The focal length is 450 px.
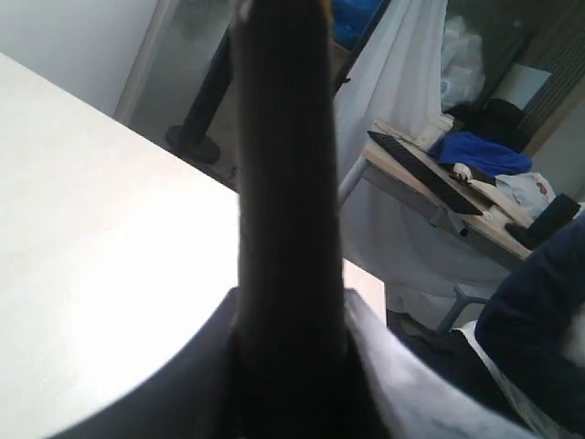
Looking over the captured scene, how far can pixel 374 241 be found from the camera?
227.0cm

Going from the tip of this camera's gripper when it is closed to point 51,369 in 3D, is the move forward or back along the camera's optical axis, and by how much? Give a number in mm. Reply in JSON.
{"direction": "forward", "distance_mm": 192}

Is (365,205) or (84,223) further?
(365,205)

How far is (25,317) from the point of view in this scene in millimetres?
332

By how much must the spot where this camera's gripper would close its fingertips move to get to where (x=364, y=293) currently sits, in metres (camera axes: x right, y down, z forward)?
(0.100, 0.098, 0.506)

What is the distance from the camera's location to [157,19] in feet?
3.953

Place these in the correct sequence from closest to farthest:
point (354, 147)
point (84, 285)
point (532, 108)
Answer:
point (84, 285)
point (354, 147)
point (532, 108)

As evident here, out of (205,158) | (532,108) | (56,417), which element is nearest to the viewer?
(56,417)

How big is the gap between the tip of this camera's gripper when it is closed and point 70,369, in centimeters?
26.7

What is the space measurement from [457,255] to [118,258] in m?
1.911

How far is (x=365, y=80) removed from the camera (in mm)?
2136

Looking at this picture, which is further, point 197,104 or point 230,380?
point 197,104

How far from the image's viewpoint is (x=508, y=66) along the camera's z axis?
334.9 centimetres

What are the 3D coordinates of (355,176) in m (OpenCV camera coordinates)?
(0.251, -0.087, 1.756)

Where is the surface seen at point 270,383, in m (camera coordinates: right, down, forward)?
(-0.003, 0.030, 0.074)

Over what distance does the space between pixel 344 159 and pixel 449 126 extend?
20.39 inches

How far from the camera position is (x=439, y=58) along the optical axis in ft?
6.547

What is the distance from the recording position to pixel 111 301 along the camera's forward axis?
386 mm

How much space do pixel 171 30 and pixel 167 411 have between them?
136.4 cm

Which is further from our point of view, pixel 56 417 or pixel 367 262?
pixel 367 262

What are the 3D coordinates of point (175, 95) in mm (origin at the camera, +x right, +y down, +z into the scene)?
(-531, -479, 2084)

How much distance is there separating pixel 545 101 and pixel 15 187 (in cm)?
354.8

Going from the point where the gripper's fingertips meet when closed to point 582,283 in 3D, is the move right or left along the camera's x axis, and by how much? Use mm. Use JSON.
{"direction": "right", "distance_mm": 441}

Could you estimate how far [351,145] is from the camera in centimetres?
216.9

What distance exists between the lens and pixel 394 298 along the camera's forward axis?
2.253 metres

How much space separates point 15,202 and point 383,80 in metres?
1.905

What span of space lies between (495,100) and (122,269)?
3.493 metres
